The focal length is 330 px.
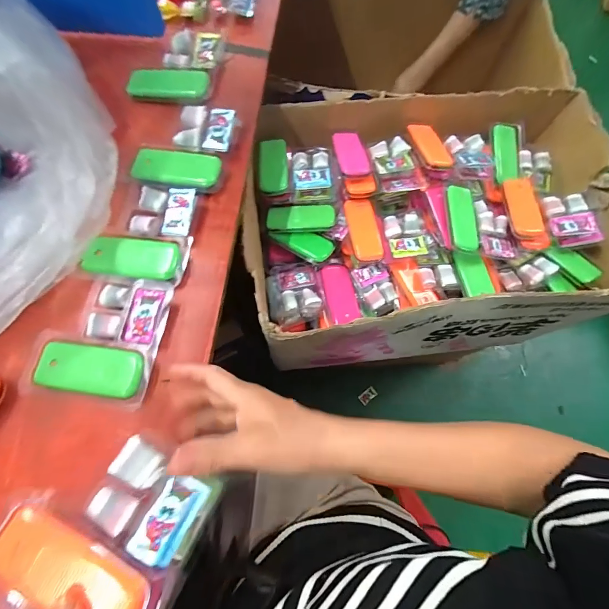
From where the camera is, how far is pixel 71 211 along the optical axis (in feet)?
1.061

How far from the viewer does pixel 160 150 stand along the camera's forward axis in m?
0.398

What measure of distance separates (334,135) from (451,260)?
0.882ft

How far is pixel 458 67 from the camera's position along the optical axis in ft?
2.516

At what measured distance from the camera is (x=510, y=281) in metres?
0.514

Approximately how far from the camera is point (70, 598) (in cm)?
20.8

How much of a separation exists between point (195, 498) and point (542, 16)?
0.933 metres

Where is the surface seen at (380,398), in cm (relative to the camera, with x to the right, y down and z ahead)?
(22.0, 27.4, 96.9)

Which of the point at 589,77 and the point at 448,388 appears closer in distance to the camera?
the point at 448,388

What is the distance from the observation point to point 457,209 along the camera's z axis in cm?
50.2

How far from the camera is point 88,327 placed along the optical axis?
0.329 metres

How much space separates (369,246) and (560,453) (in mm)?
333

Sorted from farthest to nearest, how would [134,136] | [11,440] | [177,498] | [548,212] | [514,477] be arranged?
1. [548,212]
2. [134,136]
3. [11,440]
4. [514,477]
5. [177,498]

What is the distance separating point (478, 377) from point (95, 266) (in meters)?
1.020

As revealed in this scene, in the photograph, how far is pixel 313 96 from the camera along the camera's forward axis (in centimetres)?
56.5

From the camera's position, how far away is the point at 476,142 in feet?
1.695

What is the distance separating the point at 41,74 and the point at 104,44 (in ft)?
0.642

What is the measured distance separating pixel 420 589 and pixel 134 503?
0.191m

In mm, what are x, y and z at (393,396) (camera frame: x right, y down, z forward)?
(260, 269, 973)

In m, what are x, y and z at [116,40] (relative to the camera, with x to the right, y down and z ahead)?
(-0.248, -0.347, 0.439)

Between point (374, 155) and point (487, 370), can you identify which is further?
point (487, 370)

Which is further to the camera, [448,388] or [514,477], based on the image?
[448,388]

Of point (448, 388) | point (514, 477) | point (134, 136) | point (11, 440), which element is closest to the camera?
point (514, 477)
